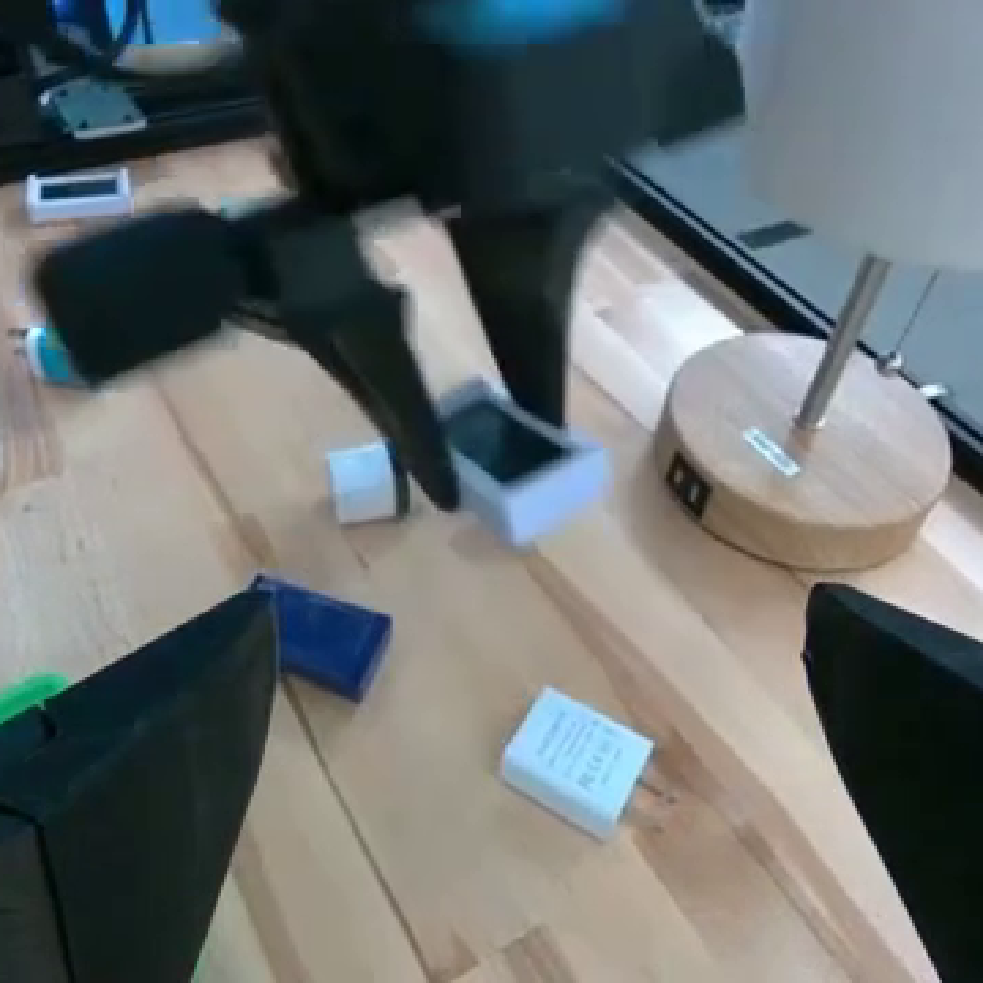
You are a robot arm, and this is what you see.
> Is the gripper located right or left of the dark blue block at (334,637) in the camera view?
right
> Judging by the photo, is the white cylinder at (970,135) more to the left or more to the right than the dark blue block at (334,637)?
right
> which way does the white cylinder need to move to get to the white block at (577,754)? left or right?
left
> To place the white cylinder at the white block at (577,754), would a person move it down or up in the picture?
down
